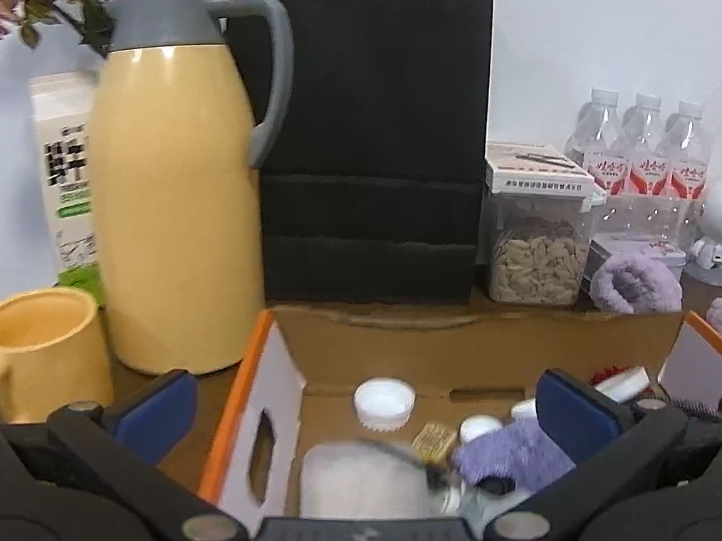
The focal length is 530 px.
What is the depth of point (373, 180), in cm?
50.3
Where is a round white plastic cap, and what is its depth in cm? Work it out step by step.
Pixel: (384, 401)
Opposite edges: (354, 405), (414, 405)
Size in pixels = 414 − 354 = 60 px
Physical size ≈ 4.0 cm
Depth = focal length × physical size ÷ size in pixels = 530 × 4.0 ÷ 60 = 35.3 cm
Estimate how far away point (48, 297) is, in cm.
35.1
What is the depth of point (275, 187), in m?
0.507
